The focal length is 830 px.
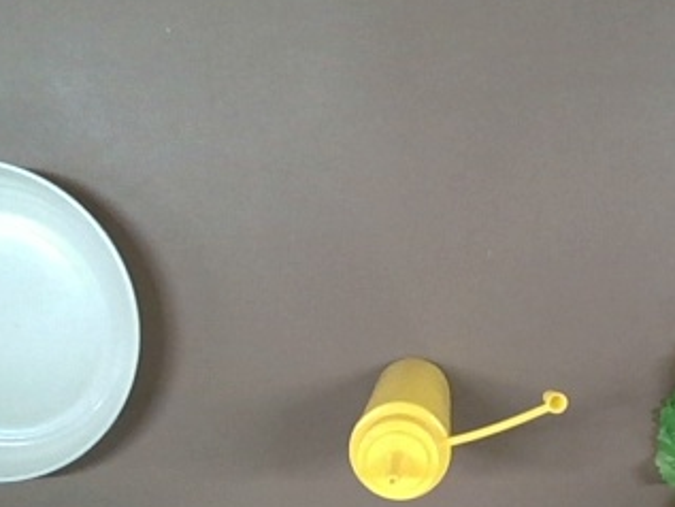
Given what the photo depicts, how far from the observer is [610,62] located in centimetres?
48.4

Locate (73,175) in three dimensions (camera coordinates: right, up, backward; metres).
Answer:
(-0.160, 0.046, -0.544)

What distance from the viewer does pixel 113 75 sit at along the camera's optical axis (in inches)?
21.10

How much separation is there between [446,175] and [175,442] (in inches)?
9.59

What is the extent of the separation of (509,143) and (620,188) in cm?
7.2

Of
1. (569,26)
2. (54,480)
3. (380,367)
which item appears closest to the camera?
(569,26)

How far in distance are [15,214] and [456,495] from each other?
325 mm

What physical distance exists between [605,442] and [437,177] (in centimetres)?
19.7

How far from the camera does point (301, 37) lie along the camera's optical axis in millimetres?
516

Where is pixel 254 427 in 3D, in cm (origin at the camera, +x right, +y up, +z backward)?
(-5.3, -11.2, -53.5)

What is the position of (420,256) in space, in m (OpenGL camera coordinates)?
(0.052, -0.002, -0.511)

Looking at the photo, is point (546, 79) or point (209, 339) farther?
point (209, 339)

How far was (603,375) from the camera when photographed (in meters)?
0.496

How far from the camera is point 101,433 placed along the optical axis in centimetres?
53.0

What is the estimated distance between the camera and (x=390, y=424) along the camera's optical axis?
14.74 inches

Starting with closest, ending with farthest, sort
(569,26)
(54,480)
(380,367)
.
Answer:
1. (569,26)
2. (380,367)
3. (54,480)

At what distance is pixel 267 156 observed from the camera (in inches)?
20.60

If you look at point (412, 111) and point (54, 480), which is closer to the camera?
point (412, 111)

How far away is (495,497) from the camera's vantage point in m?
0.512

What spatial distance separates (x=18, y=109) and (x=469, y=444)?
13.62 inches

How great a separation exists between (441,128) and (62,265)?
0.818ft

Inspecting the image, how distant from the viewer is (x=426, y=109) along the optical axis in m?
0.505
